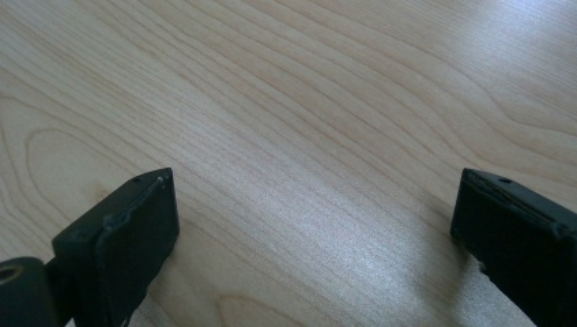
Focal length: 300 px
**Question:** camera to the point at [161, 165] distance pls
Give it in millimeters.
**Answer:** About 110 millimeters

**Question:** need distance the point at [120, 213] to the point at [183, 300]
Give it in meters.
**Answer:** About 0.042 meters

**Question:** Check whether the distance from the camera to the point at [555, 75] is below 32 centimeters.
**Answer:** Yes

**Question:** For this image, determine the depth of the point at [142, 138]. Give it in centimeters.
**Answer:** About 11.6 centimeters

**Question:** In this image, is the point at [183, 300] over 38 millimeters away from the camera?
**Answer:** Yes

